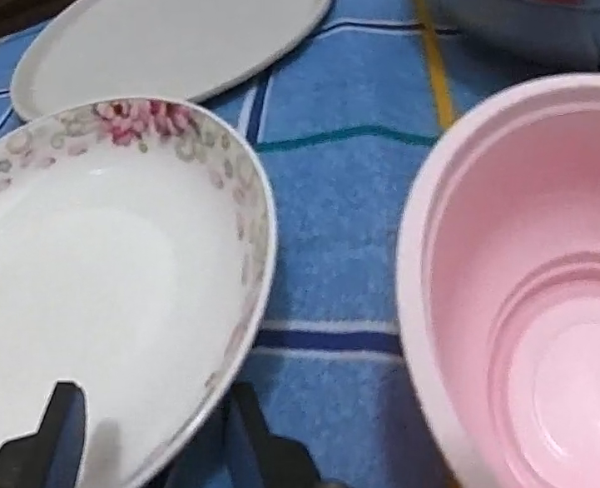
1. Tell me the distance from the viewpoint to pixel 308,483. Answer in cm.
Pixel 308,483 sits about 8.1 centimetres away.
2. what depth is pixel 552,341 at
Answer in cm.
Maybe 12.5 centimetres.
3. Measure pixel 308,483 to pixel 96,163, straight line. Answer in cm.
Straight line: 15.5 centimetres.
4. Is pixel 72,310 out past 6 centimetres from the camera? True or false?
true
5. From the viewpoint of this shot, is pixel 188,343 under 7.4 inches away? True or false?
true
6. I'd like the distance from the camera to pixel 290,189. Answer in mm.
The depth is 178 millimetres.
